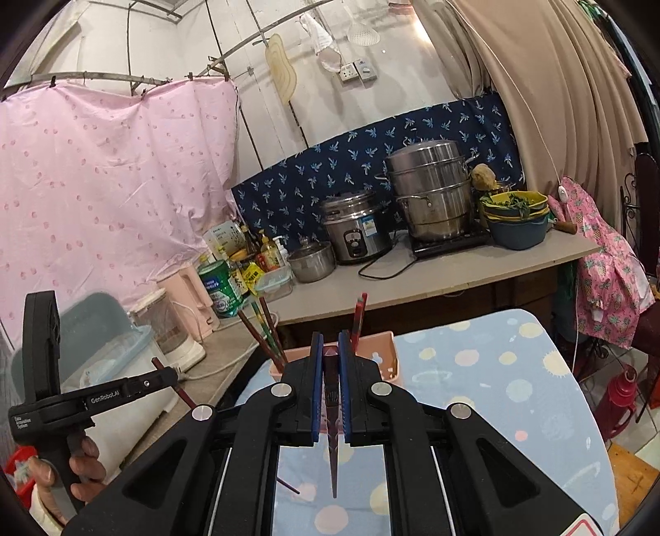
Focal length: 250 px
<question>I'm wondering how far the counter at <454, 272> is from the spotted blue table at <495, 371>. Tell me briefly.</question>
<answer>I get 14.4 inches.</answer>
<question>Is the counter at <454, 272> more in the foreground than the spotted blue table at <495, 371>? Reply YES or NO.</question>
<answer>NO</answer>
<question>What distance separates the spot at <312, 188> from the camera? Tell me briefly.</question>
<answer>Roughly 46.2 inches from the viewpoint.</answer>
